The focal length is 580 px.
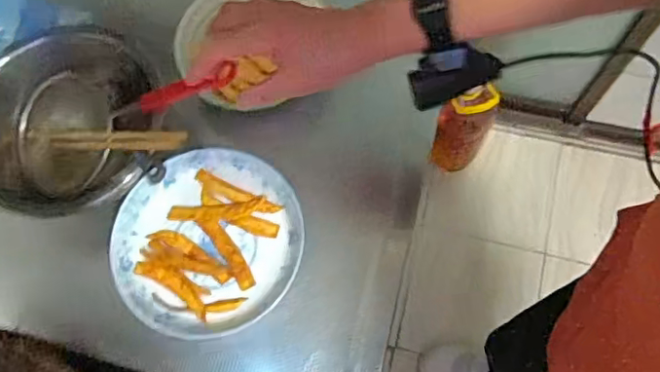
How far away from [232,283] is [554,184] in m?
1.06

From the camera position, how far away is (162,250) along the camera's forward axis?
61.3 centimetres

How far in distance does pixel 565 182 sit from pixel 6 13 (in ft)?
4.04

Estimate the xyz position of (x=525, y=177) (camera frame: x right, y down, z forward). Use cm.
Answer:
(48.2, -2.0, 142.7)

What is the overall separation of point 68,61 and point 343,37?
14.79 inches

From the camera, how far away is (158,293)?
0.60 meters

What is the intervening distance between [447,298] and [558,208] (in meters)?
0.35

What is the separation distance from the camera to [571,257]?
1373 millimetres

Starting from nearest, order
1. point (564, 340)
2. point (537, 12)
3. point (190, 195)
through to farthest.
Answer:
point (537, 12) → point (564, 340) → point (190, 195)

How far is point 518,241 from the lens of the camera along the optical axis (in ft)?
4.55

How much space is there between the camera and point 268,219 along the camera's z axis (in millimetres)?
619

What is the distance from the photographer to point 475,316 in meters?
1.35

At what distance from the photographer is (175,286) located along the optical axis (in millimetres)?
596

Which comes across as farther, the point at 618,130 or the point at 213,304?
the point at 618,130

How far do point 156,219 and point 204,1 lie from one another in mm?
260

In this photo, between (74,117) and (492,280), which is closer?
(74,117)

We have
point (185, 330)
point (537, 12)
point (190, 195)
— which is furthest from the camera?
point (190, 195)

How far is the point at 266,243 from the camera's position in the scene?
2.015 feet

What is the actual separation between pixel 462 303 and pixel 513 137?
429 mm

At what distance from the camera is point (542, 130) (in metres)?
1.45

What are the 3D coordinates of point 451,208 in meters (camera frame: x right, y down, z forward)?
(0.292, 0.055, 1.395)

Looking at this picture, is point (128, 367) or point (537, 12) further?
point (128, 367)

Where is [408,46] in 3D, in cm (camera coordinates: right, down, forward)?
(6.1, -10.9, 45.1)
